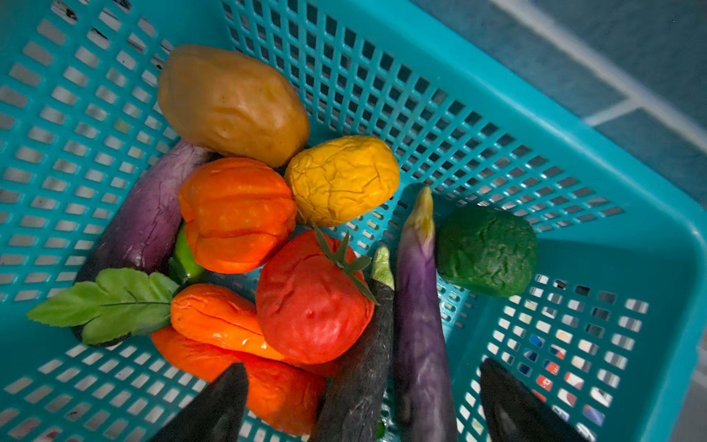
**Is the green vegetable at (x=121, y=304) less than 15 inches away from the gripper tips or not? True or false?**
true

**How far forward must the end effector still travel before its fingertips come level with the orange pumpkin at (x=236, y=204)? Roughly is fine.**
6 centimeters

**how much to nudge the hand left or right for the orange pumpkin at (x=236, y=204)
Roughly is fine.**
left 6 centimeters

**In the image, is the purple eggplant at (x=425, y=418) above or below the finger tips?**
below

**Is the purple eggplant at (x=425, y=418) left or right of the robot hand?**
right

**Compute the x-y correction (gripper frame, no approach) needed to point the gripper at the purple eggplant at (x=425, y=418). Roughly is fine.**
right 5 centimeters / down 9 centimeters

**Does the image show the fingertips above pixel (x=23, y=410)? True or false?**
true

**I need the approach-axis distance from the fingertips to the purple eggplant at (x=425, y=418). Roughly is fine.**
3 centimeters

